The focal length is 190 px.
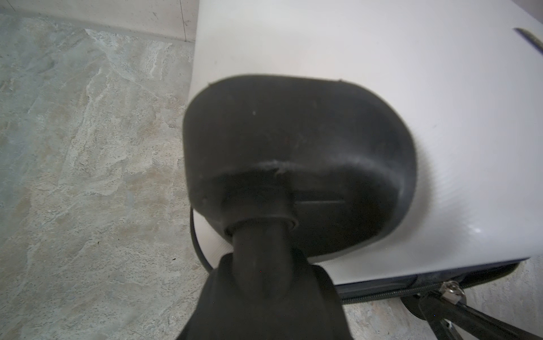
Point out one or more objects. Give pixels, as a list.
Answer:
- black wheel housing [293,148]

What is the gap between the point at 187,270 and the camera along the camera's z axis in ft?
0.75

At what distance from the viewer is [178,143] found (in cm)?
29.0

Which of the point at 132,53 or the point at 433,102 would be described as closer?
the point at 433,102

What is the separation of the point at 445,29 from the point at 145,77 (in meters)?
0.39

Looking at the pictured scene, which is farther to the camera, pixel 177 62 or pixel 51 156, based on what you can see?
pixel 177 62

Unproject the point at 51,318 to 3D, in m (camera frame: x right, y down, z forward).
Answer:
(-0.213, 0.130, 0.190)

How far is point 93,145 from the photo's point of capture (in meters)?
0.26

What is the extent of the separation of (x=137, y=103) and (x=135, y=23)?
20.6 cm

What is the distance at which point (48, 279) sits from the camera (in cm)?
20.1

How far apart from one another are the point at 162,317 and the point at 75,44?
1.404ft

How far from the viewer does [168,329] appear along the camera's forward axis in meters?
0.20

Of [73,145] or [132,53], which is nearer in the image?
[73,145]

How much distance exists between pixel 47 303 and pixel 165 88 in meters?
0.30

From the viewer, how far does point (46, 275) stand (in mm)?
202

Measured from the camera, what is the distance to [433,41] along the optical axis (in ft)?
0.21

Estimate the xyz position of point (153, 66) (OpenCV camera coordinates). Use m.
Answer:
(-0.194, -0.189, 0.338)

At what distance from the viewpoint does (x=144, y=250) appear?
22.9 centimetres
